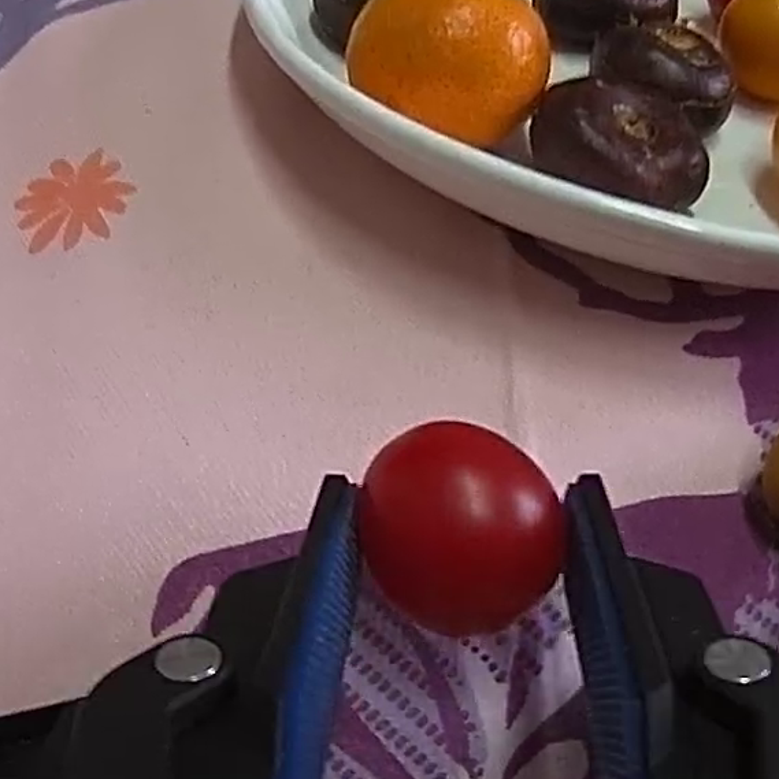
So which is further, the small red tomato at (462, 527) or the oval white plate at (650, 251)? The oval white plate
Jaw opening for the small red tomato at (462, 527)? 3.1 cm
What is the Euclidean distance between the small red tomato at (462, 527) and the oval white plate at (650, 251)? 7.5 cm
